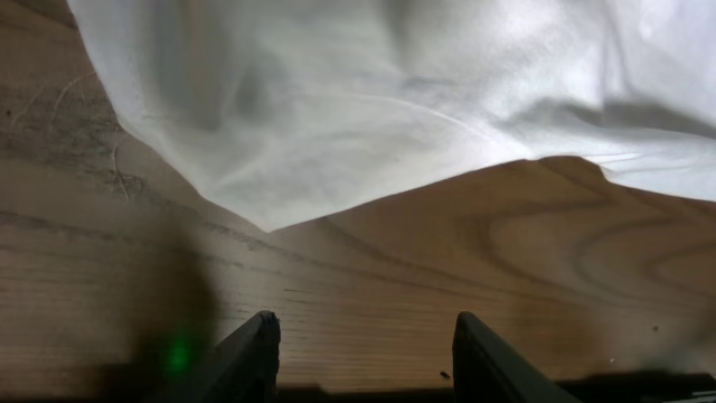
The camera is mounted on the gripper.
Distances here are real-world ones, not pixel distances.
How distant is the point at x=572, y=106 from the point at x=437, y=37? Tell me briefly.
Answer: Close to 8.1 centimetres.
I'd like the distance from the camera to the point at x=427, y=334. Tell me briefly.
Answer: Maybe 26.1 centimetres.
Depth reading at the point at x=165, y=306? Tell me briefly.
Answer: Roughly 18.4 centimetres from the viewpoint.
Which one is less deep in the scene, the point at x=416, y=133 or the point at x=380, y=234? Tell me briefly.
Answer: The point at x=416, y=133 sits closer.
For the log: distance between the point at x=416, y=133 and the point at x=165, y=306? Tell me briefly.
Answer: It's about 15.1 centimetres.
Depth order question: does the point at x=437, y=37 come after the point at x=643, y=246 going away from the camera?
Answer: no
